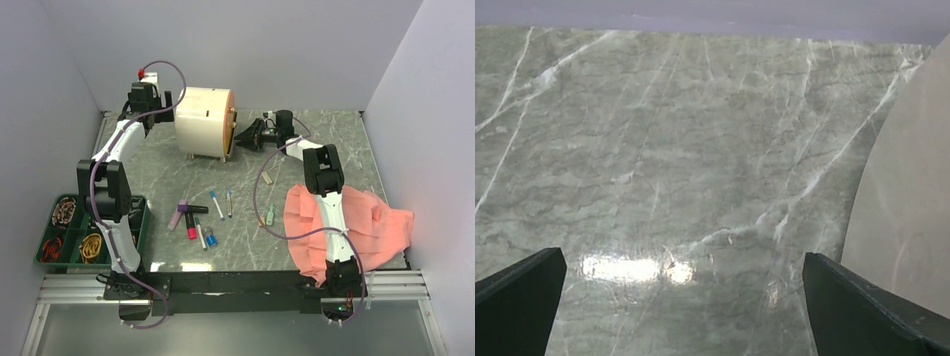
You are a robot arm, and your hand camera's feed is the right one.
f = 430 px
Measure the table @ (626, 141) to point (539, 240), straight line. A rough figure will do. Reply in plain English. About 10 cm apart.
At what distance from the camera does the table @ (626, 141) appear? A rough figure will do. Reply in plain English. It's roughly 33 cm from the lens.
Using depth, how far is point (741, 132) from point (563, 208)? A rough figure will do. Reply in plain English. About 15 cm, straight-line.
Range to point (725, 286)? A rough figure will do. Reply in plain English. Close to 31 cm.
depth from camera for point (539, 240)
A rough figure will do. Reply in plain English. 31 cm or so.
Please report the distance between the lens and point (838, 206). A rough figure will do. Reply in plain English. About 32 cm.
what depth is point (563, 208) at
A rough figure will do. Reply in plain English. Its depth is about 32 cm.
i need the depth for point (824, 64)
A rough figure will do. Reply in plain English. About 35 cm from the camera.
